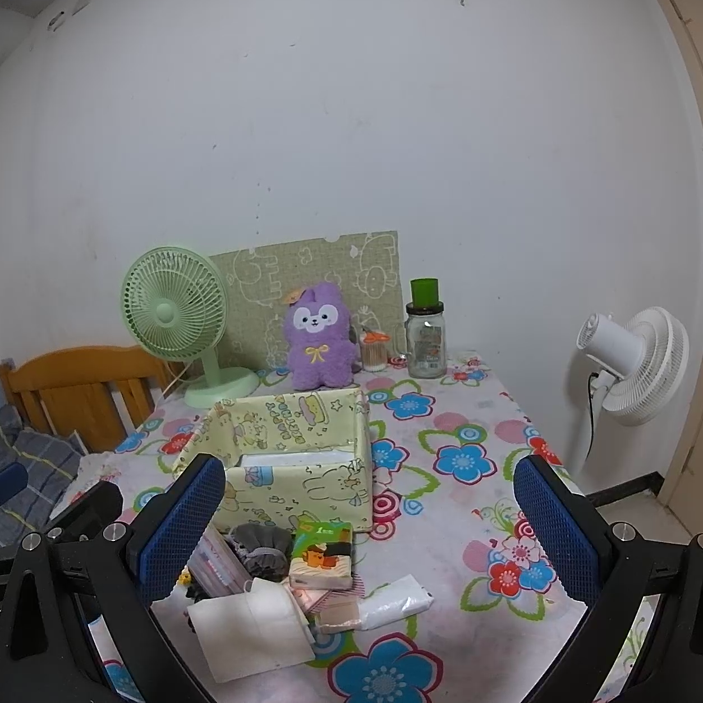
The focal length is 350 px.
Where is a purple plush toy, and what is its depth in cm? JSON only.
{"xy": [317, 321], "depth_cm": 66.9}
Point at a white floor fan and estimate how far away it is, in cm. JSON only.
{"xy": [642, 357], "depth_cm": 58.7}
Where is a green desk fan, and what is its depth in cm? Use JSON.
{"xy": [174, 291], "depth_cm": 50.7}
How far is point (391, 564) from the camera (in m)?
0.28
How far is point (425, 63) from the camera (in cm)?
55.5
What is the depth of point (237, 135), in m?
0.61
